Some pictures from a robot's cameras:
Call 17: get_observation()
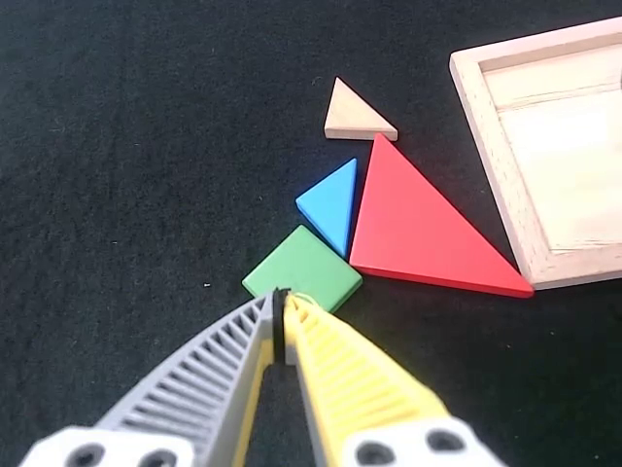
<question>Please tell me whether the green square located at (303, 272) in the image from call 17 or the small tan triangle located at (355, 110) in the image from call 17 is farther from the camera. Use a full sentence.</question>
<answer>Seen from the camera, of the green square located at (303, 272) in the image from call 17 and the small tan triangle located at (355, 110) in the image from call 17 the further one is the small tan triangle.</answer>
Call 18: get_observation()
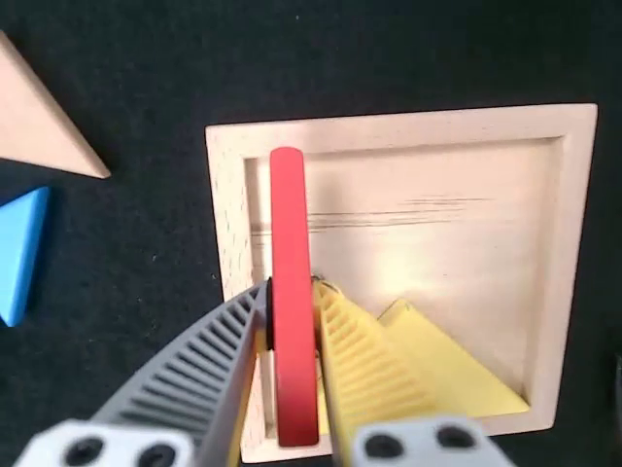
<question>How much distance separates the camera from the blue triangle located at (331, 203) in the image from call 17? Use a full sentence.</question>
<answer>The estimated depth of the blue triangle located at (331, 203) in the image from call 17 from the camera is 180 mm.</answer>
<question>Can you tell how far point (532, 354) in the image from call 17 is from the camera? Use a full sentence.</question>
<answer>The distance between the camera and point (532, 354) in the image from call 17 comes out to 149 mm.</answer>
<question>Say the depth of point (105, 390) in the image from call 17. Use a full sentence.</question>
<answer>Point (105, 390) in the image from call 17 sits 175 mm from the camera.</answer>
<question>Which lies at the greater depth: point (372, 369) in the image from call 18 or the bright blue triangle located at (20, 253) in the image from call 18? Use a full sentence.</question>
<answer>Between point (372, 369) in the image from call 18 and the bright blue triangle located at (20, 253) in the image from call 18, the more distant from the lens is the bright blue triangle located at (20, 253) in the image from call 18.</answer>
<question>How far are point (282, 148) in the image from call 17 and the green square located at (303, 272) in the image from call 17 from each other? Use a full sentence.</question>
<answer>The Euclidean distance from point (282, 148) in the image from call 17 to the green square located at (303, 272) in the image from call 17 measures 68 mm.</answer>
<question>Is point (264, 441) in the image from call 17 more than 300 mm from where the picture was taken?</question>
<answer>no</answer>
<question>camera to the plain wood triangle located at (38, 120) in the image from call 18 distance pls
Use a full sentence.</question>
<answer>From the lens, the plain wood triangle located at (38, 120) in the image from call 18 is about 127 mm away.</answer>
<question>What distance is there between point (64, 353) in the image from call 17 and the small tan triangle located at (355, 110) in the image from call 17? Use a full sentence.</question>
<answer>The distance from point (64, 353) in the image from call 17 to the small tan triangle located at (355, 110) in the image from call 17 is 164 mm.</answer>
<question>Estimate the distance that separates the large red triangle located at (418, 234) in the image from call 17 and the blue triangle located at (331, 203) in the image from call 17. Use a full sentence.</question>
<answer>As the crow flies, the large red triangle located at (418, 234) in the image from call 17 to the blue triangle located at (331, 203) in the image from call 17 is 37 mm.</answer>
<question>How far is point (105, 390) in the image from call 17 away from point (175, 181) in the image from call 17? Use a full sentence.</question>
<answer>Measured in 3D, the distance from point (105, 390) in the image from call 17 to point (175, 181) in the image from call 17 is 96 mm.</answer>
